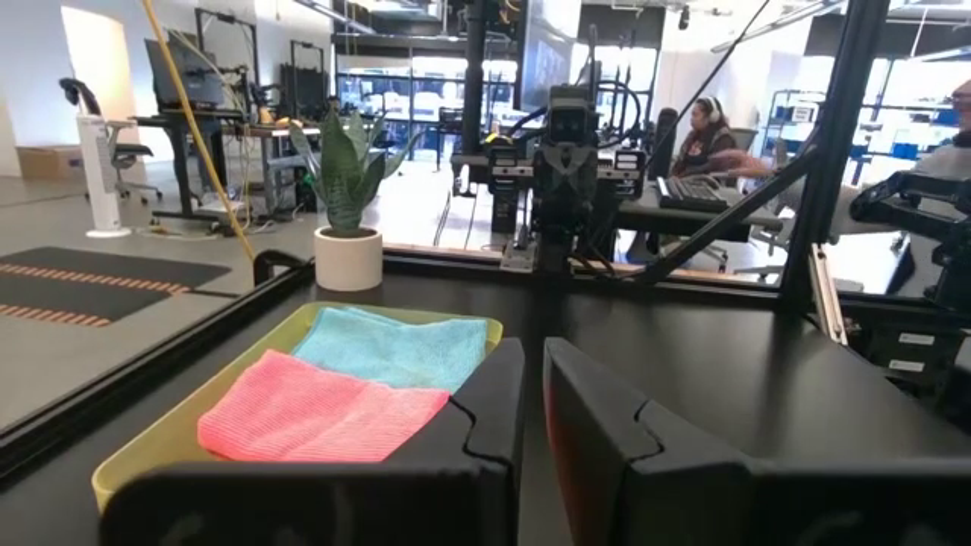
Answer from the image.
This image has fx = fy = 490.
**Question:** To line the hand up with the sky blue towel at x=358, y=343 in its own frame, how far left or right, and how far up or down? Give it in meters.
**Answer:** Left by 0.121 meters; down by 0.137 meters

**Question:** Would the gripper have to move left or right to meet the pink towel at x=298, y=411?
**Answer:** Left

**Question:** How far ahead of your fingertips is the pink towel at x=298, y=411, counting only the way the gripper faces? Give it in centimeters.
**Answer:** About 17.0 centimeters

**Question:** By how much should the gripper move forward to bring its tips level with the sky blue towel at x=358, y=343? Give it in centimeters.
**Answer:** About 27.2 centimeters

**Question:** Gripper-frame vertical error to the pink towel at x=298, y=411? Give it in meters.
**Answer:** Down by 0.133 meters

